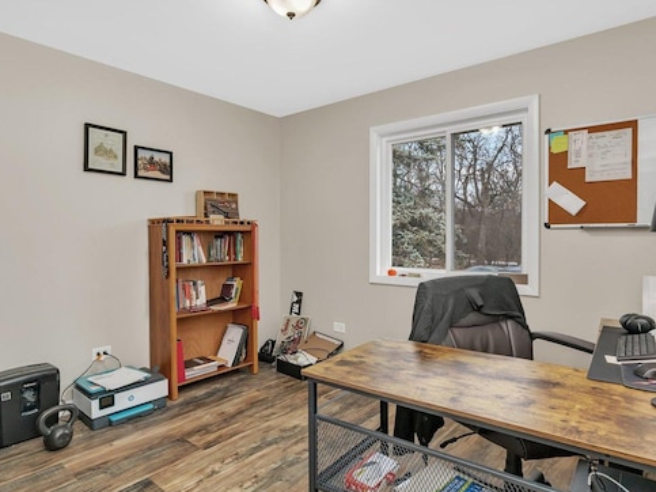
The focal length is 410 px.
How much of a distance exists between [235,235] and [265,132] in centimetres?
125

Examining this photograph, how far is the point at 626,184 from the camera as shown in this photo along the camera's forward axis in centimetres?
251

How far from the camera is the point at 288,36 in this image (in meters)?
2.65

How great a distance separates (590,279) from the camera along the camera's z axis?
8.71ft

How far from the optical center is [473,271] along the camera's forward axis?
325cm

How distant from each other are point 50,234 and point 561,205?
350 centimetres

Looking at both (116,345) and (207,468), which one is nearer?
(207,468)

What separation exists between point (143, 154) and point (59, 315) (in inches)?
53.8

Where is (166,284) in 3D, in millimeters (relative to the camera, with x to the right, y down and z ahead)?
(-1252, 301, 3164)

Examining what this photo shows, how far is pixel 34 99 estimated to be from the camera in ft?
8.99

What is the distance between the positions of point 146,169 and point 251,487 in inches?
98.1

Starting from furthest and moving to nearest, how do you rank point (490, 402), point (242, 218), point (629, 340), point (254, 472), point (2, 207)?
point (242, 218) → point (2, 207) → point (254, 472) → point (629, 340) → point (490, 402)

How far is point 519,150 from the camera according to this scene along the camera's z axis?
3050mm

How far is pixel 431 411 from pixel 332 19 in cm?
224

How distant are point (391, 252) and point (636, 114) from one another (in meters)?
2.02

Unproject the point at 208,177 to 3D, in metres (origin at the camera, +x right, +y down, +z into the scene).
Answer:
(-1.11, -0.64, 3.79)

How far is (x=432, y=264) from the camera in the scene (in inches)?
139

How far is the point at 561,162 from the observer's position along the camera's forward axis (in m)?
2.72

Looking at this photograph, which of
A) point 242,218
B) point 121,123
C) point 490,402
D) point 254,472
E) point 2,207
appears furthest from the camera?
point 242,218

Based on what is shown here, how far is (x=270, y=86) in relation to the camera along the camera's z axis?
11.5 feet

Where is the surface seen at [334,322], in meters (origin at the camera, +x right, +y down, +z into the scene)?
(0.07, 0.75, 3.98)

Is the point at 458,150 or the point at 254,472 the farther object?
the point at 458,150

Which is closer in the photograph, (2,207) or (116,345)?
(2,207)
